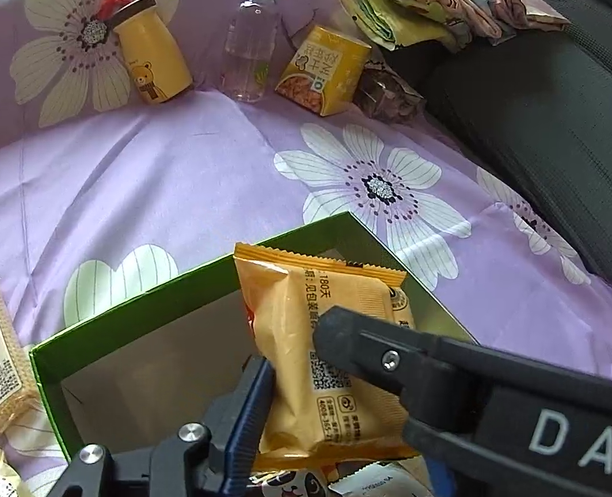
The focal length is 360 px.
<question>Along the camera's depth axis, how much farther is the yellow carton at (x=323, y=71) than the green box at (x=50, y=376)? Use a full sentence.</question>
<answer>The distance from the camera to the yellow carton at (x=323, y=71) exceeds that to the green box at (x=50, y=376) by 30.5 cm.</answer>
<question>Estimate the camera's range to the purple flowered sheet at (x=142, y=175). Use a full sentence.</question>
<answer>Measured from the camera, the purple flowered sheet at (x=142, y=175) is 29.8 cm away.</answer>
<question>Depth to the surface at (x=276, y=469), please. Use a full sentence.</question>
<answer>The camera is separated from the surface at (x=276, y=469) by 9.9 cm.</answer>
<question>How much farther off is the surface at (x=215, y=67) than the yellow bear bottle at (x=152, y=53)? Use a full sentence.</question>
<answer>The surface at (x=215, y=67) sits deeper in the scene than the yellow bear bottle at (x=152, y=53), by 7.1 cm.</answer>
